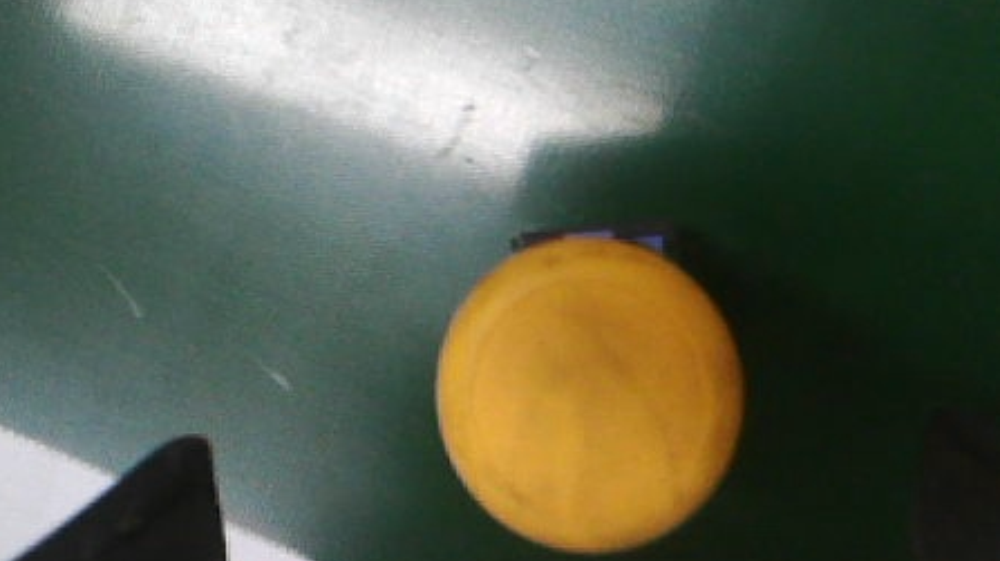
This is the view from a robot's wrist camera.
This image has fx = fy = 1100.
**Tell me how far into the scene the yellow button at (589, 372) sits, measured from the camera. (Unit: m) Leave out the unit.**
0.137

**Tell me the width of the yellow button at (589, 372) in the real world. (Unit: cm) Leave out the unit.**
3.9

